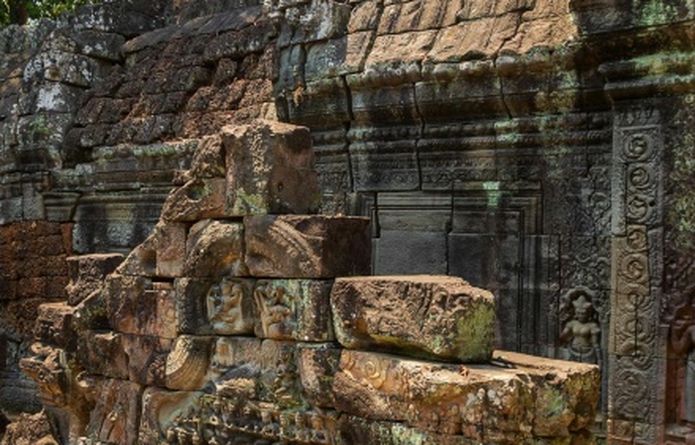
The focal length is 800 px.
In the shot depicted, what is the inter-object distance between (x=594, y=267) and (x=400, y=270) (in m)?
1.36

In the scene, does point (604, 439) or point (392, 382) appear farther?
point (604, 439)

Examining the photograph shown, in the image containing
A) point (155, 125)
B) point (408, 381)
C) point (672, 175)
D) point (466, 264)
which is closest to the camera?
point (408, 381)

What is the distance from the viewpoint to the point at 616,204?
5.03m

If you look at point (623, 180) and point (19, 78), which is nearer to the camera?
point (623, 180)

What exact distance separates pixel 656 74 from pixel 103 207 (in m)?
5.18

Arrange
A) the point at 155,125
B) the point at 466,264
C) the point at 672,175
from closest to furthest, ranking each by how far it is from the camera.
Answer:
the point at 672,175
the point at 466,264
the point at 155,125

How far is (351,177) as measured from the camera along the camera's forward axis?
20.5 feet

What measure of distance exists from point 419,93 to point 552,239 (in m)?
1.31

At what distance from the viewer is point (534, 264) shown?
5419 millimetres

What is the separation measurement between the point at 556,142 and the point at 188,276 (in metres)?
2.54

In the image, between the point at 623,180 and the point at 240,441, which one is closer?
the point at 240,441

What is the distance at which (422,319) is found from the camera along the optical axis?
11.7 feet

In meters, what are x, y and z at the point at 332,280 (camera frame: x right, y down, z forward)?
(-0.08, 0.28, 3.97)

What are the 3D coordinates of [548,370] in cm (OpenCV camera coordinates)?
(83, 62, 359)

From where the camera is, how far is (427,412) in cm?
351

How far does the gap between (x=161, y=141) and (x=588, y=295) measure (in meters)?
4.02

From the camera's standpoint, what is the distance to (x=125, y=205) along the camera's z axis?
769cm

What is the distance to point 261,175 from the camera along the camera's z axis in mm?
4134

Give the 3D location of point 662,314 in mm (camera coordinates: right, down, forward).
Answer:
(1728, 516, 4859)

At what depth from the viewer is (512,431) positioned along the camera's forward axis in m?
3.34

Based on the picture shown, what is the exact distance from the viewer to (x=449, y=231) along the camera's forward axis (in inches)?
229

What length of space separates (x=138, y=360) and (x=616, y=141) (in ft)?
10.1
